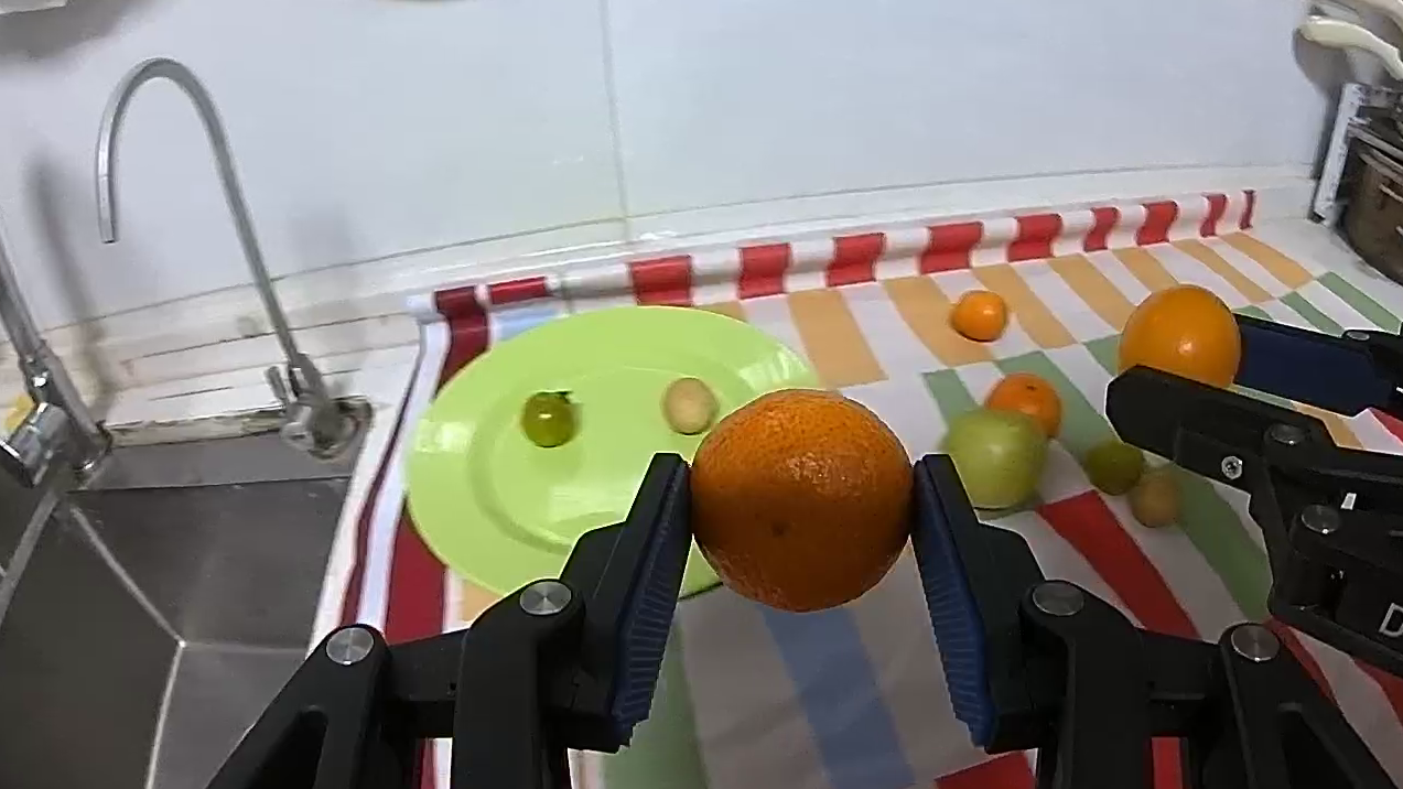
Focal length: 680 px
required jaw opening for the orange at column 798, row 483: 4 cm.
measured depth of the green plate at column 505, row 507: 30 cm.
